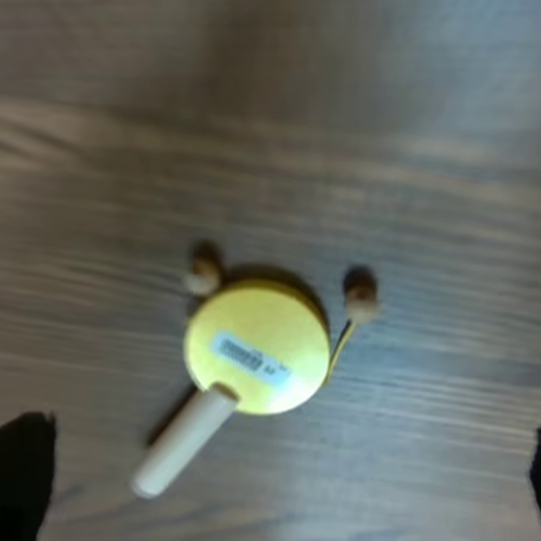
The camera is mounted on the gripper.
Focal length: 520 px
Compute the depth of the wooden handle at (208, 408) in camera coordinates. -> 18 cm
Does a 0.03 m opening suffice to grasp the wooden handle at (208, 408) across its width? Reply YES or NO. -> YES
